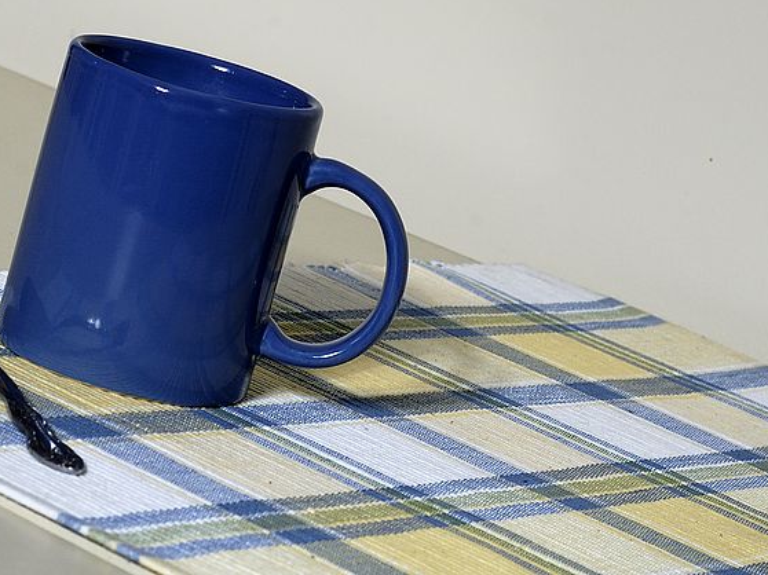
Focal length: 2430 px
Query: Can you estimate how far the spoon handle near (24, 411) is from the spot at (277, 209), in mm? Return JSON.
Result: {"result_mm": 110}
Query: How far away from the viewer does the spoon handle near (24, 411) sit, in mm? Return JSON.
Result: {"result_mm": 738}
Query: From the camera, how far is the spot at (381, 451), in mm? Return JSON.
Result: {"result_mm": 797}
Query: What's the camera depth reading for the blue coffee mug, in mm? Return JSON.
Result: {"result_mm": 772}
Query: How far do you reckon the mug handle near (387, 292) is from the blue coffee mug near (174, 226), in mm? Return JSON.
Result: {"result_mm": 80}
